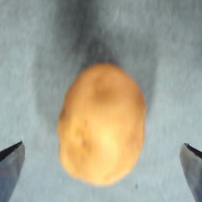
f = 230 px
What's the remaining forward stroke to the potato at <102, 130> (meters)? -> The potato at <102, 130> is 0.009 m ahead.
